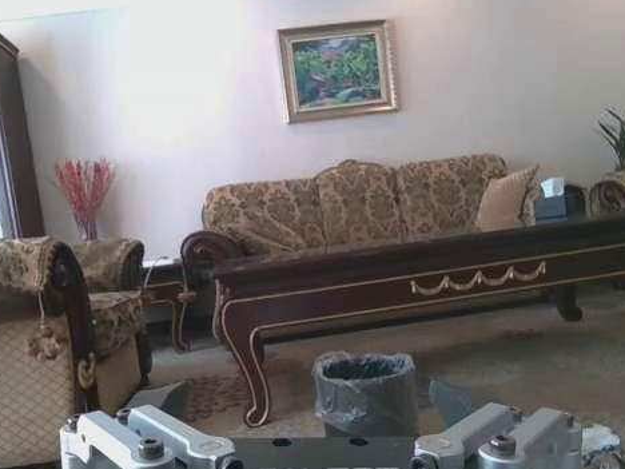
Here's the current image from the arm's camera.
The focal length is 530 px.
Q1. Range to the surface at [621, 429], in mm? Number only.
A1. 1305

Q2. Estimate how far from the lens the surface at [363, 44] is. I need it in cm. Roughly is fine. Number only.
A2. 384

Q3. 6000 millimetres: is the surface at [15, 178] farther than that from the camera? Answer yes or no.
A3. no

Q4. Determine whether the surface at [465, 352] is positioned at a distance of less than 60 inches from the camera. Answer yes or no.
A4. no

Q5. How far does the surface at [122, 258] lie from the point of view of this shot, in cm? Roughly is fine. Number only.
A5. 214

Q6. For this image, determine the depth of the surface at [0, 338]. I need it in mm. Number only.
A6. 1348

